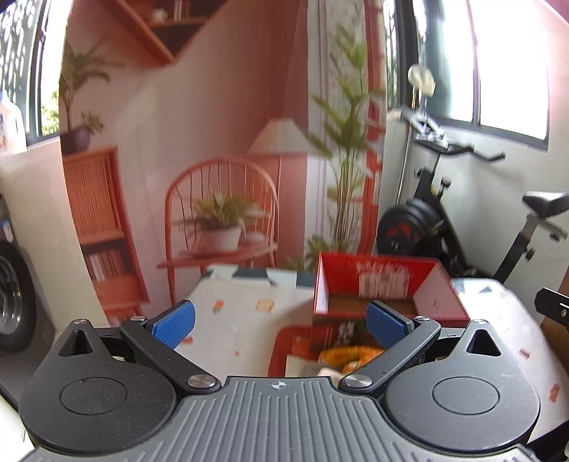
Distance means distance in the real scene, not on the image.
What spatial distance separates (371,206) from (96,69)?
121.5cm

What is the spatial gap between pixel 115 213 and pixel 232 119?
0.498m

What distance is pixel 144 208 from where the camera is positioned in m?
0.800

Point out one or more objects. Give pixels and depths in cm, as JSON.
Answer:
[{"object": "red cardboard box", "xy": [377, 284], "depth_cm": 63.8}, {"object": "white patterned table", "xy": [242, 320], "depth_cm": 60.7}]

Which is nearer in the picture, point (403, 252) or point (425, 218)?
point (425, 218)

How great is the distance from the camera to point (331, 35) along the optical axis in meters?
0.775

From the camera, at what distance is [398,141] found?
4.829 feet

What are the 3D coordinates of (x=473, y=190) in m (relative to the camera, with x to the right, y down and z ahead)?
(1.049, -0.270, 1.144)

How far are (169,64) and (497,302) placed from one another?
4.116ft

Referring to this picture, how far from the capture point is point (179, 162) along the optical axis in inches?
31.13

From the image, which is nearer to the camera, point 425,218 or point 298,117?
point 298,117

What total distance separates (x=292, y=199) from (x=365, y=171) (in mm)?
355

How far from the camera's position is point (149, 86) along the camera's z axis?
2.124 feet

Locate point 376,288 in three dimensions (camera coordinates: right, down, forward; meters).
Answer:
(0.247, 0.122, 0.641)

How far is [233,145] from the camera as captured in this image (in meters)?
0.836

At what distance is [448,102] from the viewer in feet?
4.229

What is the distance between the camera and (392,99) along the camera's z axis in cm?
155.5

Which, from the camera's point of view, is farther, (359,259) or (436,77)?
(436,77)
